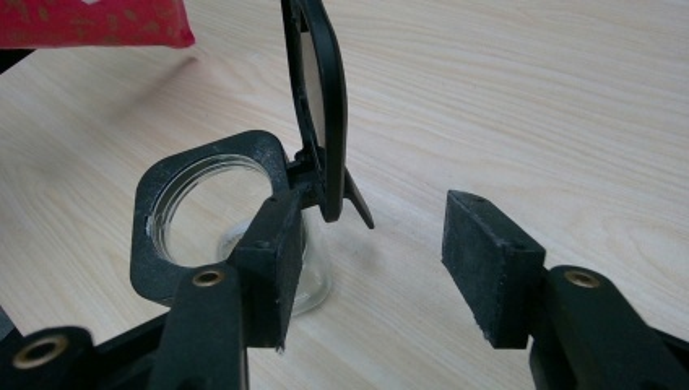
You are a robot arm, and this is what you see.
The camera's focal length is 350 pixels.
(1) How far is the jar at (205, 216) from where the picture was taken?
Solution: 253 millimeters
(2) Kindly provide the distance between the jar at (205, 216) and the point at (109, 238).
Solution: 75 millimeters
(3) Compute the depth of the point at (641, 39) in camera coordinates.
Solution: 272 millimeters
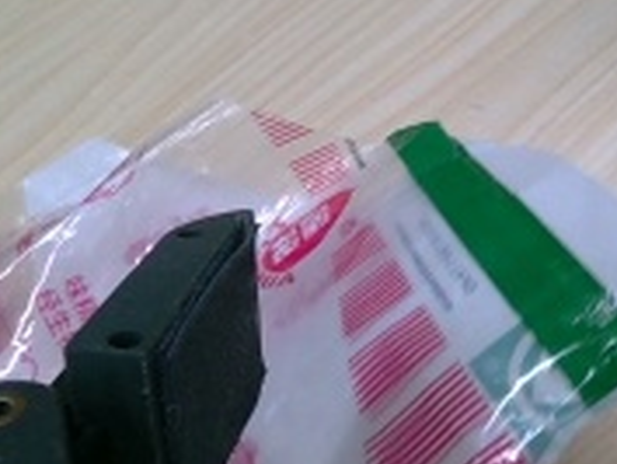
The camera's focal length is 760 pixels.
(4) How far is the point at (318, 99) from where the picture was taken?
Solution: 228 millimeters
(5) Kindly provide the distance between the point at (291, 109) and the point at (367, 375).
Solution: 132 millimeters
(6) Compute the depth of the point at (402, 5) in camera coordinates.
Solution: 242 millimeters
